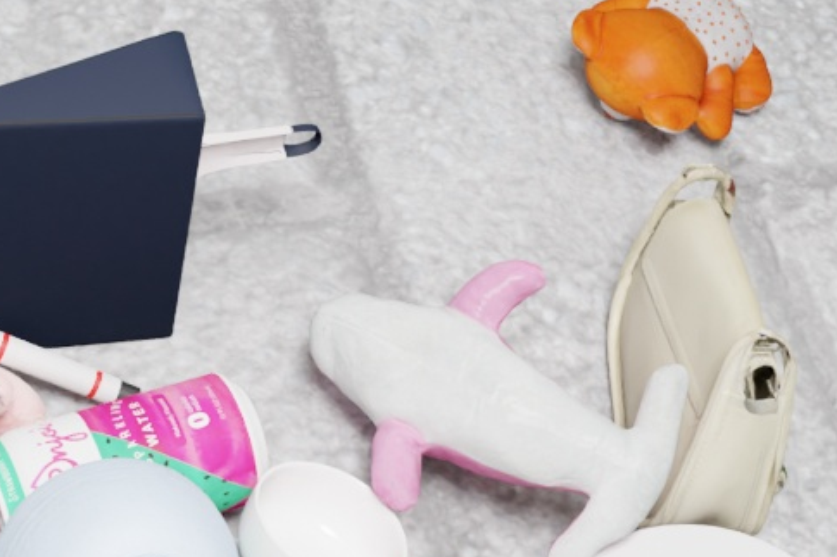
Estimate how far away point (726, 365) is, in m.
1.04
